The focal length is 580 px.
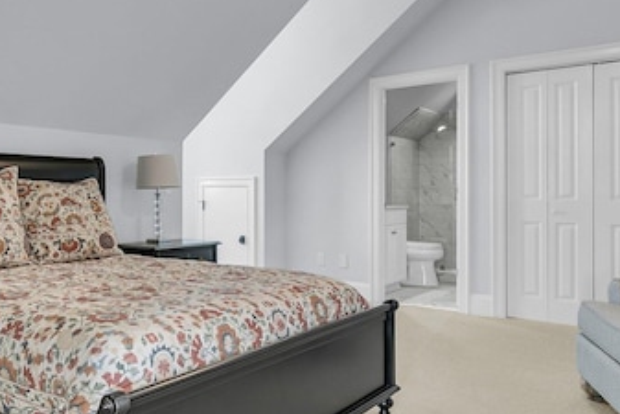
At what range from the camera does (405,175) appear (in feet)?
25.1

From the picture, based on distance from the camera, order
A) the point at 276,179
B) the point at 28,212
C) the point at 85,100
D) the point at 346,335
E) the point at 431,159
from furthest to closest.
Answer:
the point at 431,159 → the point at 276,179 → the point at 85,100 → the point at 28,212 → the point at 346,335

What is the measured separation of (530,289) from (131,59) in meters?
3.55

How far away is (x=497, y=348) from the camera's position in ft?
13.3

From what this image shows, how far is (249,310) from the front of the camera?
2003 millimetres

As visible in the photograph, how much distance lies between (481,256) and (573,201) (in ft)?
2.56

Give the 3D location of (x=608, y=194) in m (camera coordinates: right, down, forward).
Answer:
(2.15, -0.08, 4.73)

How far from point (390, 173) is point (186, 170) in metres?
2.55

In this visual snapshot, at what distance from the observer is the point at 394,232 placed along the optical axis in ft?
20.0

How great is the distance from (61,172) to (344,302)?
2315 mm

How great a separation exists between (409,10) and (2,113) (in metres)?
3.24

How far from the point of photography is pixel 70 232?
320 cm

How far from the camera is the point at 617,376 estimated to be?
2.56 meters

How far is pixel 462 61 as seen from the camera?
5.18 metres

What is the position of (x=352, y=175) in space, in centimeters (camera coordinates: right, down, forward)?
(37, -29, 569)

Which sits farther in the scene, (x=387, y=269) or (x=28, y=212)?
(x=387, y=269)

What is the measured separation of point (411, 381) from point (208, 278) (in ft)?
4.49

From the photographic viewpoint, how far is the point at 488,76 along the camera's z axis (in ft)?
16.7

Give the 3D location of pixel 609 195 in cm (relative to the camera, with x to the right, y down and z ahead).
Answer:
(216, -7, 473)

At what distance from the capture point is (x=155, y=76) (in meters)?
4.03

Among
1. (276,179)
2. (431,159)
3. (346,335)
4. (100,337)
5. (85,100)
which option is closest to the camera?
(100,337)

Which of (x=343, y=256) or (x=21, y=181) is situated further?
(x=343, y=256)

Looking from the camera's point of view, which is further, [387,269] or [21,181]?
[387,269]
